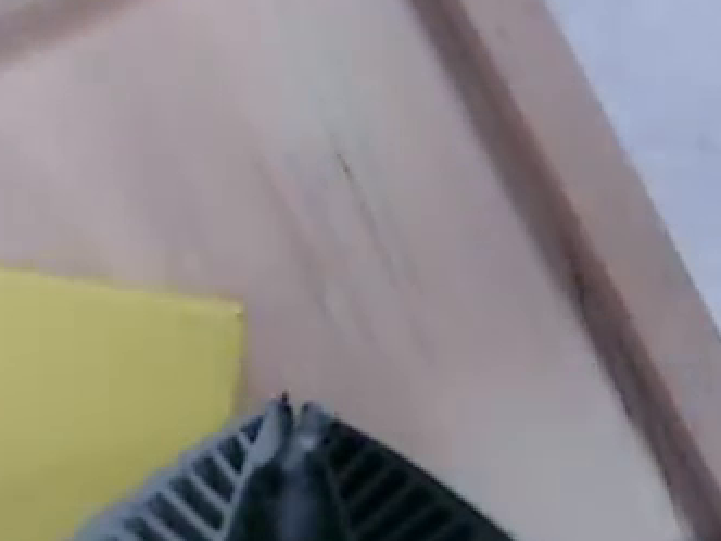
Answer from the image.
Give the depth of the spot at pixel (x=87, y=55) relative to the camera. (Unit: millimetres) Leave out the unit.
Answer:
110
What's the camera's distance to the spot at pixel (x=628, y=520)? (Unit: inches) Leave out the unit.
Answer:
4.9
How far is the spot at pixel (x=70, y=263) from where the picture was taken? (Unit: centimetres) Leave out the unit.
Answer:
11.2
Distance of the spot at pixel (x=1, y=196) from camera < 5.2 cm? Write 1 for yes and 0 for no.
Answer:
0
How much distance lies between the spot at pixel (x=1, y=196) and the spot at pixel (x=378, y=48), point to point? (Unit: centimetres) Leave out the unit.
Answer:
4.6
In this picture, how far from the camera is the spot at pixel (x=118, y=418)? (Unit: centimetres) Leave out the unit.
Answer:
11.3
